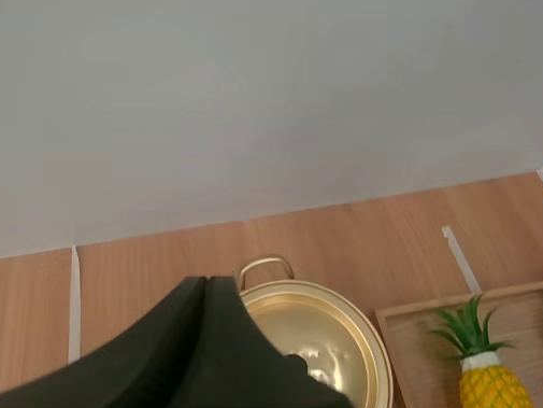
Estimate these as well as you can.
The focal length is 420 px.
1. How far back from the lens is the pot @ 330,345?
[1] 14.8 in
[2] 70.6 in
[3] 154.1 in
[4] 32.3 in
[1] 14.8 in
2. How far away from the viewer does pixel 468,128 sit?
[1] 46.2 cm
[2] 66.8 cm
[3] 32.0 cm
[1] 46.2 cm
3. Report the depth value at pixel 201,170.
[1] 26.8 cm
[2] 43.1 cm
[2] 43.1 cm
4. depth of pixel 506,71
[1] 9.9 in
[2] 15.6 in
[2] 15.6 in
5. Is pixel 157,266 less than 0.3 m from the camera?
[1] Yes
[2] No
[2] No
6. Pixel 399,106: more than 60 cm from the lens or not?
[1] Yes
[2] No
[2] No
